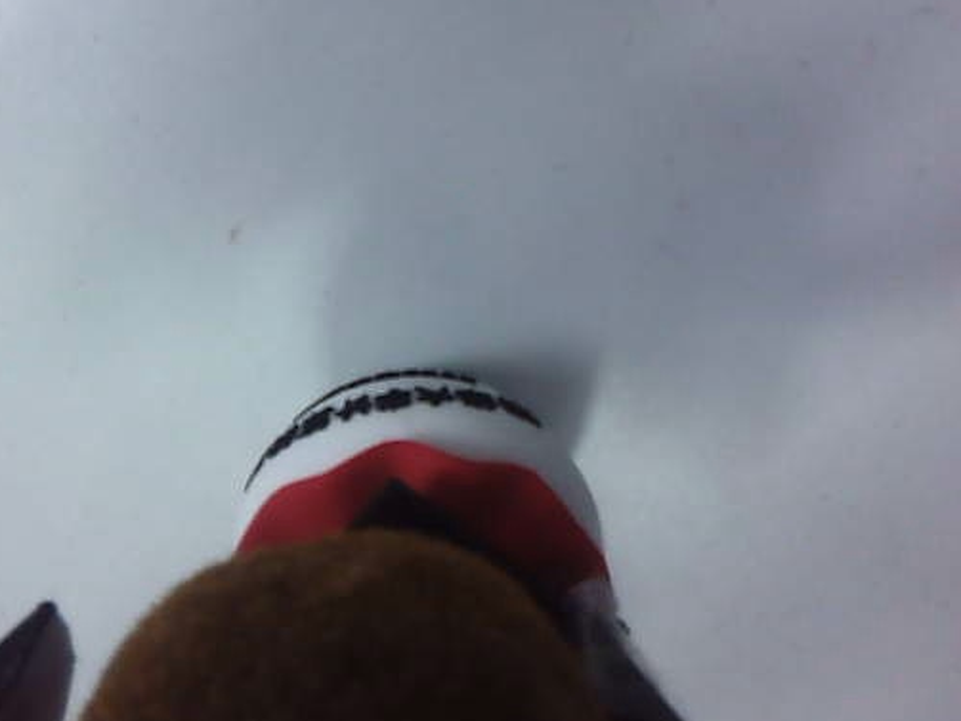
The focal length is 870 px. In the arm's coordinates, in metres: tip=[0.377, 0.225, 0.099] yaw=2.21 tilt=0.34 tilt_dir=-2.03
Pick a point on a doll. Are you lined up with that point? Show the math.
Doll: at (423, 469)
Going straight down, the gripper lands at: (351, 525)
Error right in the picture ≈ 0.008 m
Error up in the picture ≈ 0.005 m
Picture right, in the arm's axes = (cos(yaw), sin(yaw)) = (cos(2.21), sin(2.21)) = (-0.597, 0.803)
Picture up, in the arm's axes = (-sin(yaw), cos(yaw)) = (-0.803, -0.597)
Move = error right × picture right + error up × picture up = 0.008 × (-0.597, 0.803) + 0.005 × (-0.803, -0.597) = (-0.009, 0.003) m
Goal = tip + move = (0.377, 0.225) + (-0.009, 0.003) = (0.368, 0.228) m
Distance to move = √((-0.009)² + 0.003²) = 0.009 m
Lined up (within 0.02 m)? 0.009 < 0.02, so yes
